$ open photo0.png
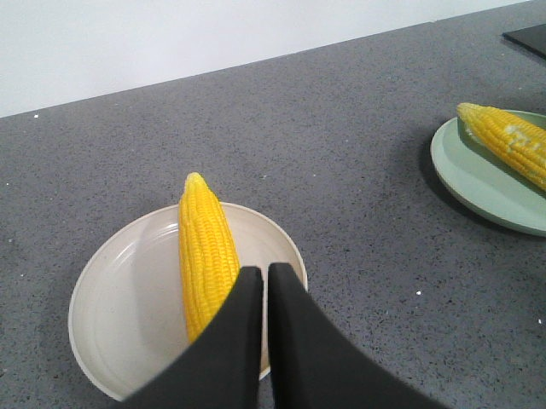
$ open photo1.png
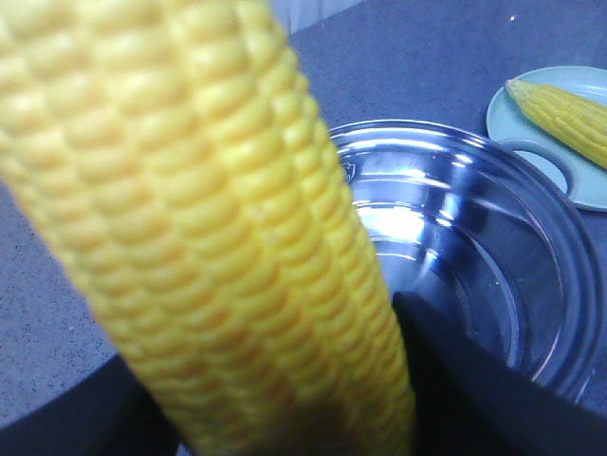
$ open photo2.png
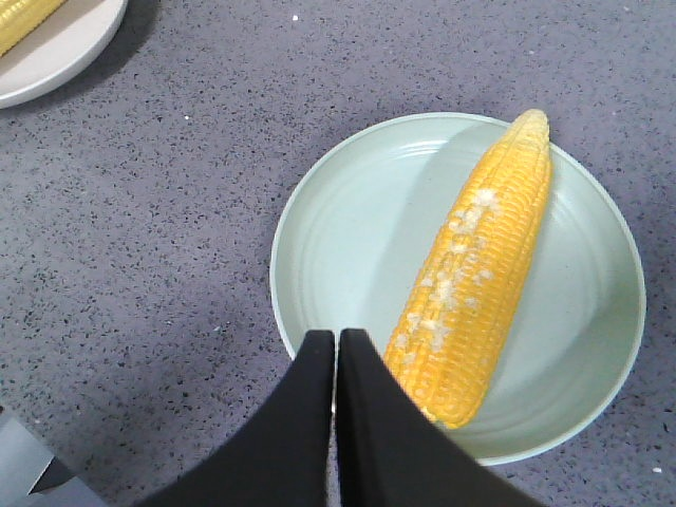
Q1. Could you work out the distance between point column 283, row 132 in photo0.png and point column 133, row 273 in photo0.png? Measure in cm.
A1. 27.0cm.

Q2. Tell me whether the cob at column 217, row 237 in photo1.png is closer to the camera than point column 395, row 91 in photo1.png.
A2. Yes.

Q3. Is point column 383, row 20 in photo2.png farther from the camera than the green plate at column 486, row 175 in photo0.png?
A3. No.

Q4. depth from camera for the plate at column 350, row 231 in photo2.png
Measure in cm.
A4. 31.1cm.

